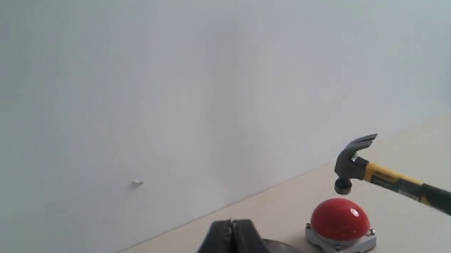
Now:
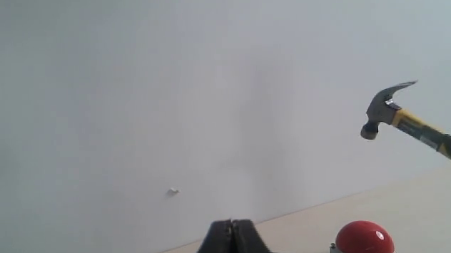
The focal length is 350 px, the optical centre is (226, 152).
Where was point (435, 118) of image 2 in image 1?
[404, 80]
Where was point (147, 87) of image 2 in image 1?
[92, 72]
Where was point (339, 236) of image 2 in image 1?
[314, 216]
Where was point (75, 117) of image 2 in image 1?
[11, 113]
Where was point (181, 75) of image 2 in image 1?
[131, 55]
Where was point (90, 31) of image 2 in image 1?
[15, 10]
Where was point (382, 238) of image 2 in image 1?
[357, 215]
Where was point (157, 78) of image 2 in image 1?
[103, 61]
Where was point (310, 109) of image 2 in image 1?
[277, 81]
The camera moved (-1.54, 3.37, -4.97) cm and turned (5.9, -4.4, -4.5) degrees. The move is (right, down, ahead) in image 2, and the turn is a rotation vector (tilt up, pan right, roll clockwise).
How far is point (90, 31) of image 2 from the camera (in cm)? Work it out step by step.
Match in image 1: (15, 10)
Lens distortion: small
With the camera's turn undone = (15, 10) rotated by (-5.9, 4.4, 4.5) degrees = (66, 41)
Parallax in x = 66 - 90 = -24 px
Pixels from centre = 66 - 226 = -160 px
Depth = (focal length × move right - pixels from centre × move ahead) / parallax = (350 × (-1.54) - (-160) × (-4.97)) / (-24) = (-539 - 795.2) / (-24) = -1334.2 / (-24) = 55.6 cm
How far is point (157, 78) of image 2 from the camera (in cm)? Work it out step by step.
Match in image 1: (103, 61)
Lens distortion: small
With the camera's turn undone = (103, 61) rotated by (-5.9, 4.4, 4.5) degrees = (141, 92)
Parallax in x = 141 - 157 = -16 px
Pixels from centre = 141 - 226 = -85 px
Depth = (focal length × move right - pixels from centre × move ahead) / parallax = (350 × (-1.54) - (-85) × (-4.97)) / (-16) = (-539 - 422.45) / (-16) = -961.45 / (-16) = 60.1 cm
